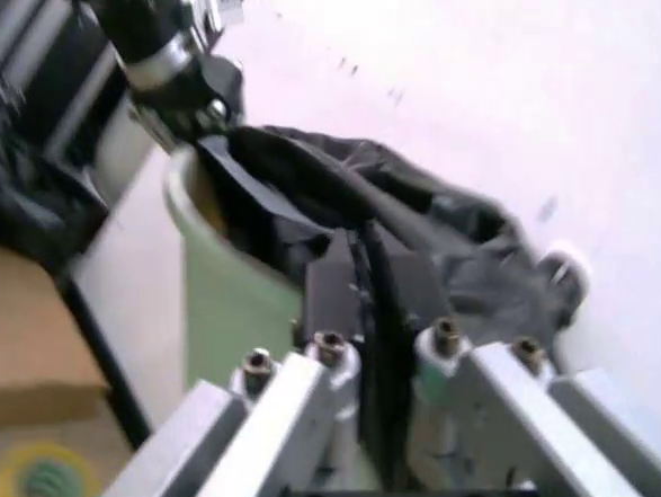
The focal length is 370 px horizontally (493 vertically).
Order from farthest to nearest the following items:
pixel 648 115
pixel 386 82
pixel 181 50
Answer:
1. pixel 386 82
2. pixel 648 115
3. pixel 181 50

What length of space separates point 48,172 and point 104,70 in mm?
353

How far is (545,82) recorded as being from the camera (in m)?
0.572

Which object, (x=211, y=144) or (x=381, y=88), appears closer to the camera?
(x=211, y=144)

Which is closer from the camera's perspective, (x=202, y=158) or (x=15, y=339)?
(x=202, y=158)

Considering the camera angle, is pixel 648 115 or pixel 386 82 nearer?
pixel 648 115

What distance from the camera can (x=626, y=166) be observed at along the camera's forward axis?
51.3cm

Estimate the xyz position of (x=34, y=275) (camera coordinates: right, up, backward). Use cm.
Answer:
(-57.5, -3.9, -68.5)

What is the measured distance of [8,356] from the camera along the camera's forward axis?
1.707 ft

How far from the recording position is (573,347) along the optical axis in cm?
48.7

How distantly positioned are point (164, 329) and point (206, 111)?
21.65 inches

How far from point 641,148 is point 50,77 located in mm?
1293

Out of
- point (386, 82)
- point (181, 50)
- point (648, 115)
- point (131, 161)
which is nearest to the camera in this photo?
point (181, 50)

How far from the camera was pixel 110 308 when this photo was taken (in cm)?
75.9

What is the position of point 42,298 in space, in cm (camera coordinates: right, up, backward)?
(-53.8, -6.9, -66.0)

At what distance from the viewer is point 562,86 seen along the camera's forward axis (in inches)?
22.17

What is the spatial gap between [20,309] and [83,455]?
217 mm

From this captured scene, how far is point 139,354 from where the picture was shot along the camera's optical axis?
0.711 m

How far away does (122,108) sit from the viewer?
3.595 ft

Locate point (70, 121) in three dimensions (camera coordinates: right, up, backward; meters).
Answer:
(-0.754, 0.276, -1.026)

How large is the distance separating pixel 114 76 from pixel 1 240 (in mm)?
565

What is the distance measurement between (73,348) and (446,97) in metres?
0.731

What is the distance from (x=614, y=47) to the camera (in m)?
0.551
